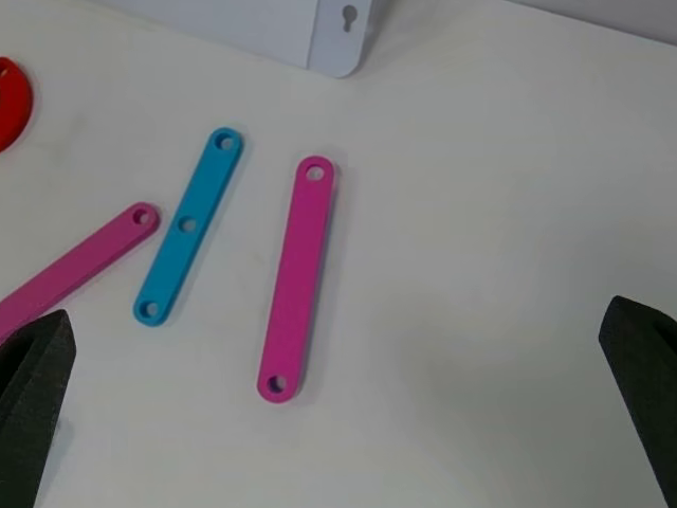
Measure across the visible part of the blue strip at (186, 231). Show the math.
Physical span ≈ 12.0 cm
Edges: (145, 324), (232, 130)
Apparent span = √((232 - 145)² + (324 - 130)²) = 213 px
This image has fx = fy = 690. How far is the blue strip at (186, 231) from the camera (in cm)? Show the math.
Depth = focal length × physical span / apparent span = 690 × 12.0 / 213 = 38.9 cm
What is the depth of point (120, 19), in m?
0.419
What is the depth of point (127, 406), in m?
0.368
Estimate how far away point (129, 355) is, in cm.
37.4
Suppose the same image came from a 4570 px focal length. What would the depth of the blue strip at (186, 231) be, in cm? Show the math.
Depth = focal length × physical span / apparent span = 4570 × 12.0 / 213 = 257.5 cm
